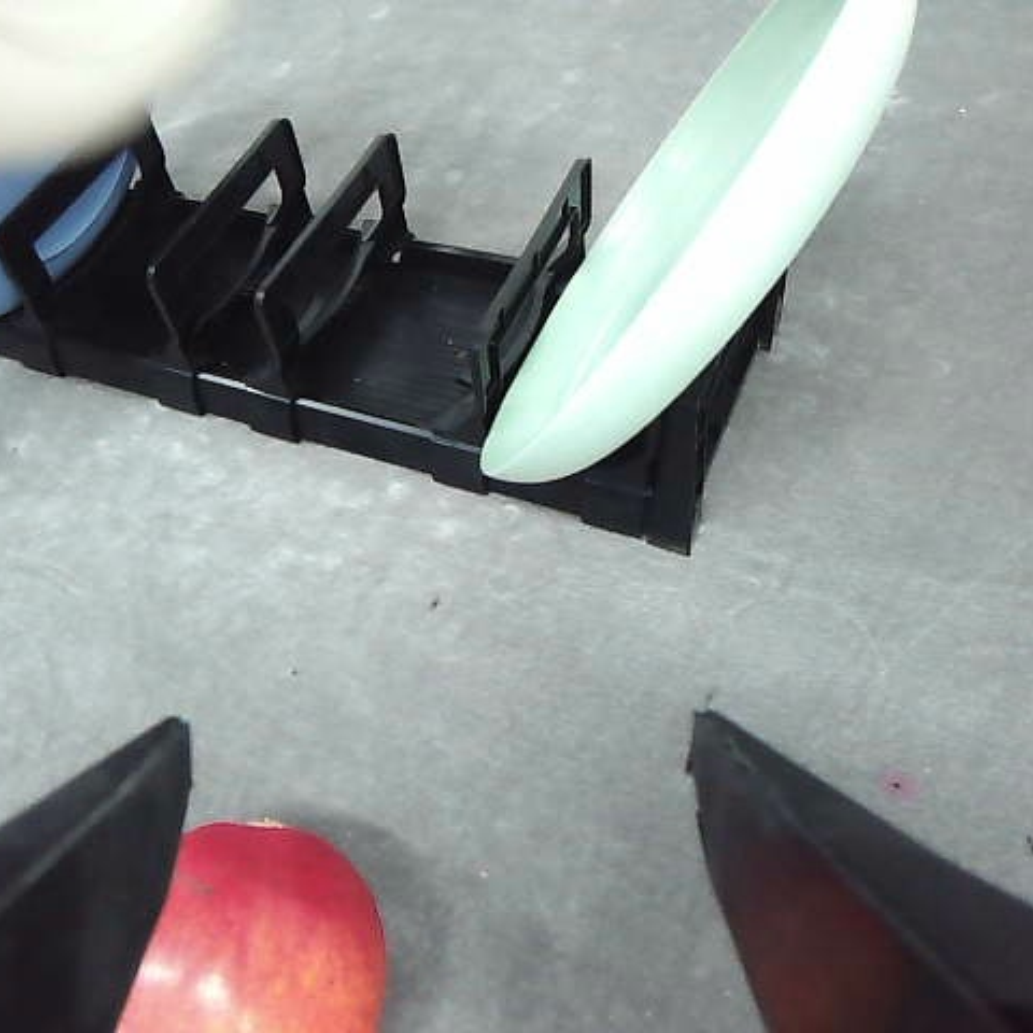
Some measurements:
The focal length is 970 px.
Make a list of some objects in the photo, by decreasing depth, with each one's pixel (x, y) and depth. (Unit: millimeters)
- red apple: [261, 928], 227 mm
- light green plate: [734, 192], 222 mm

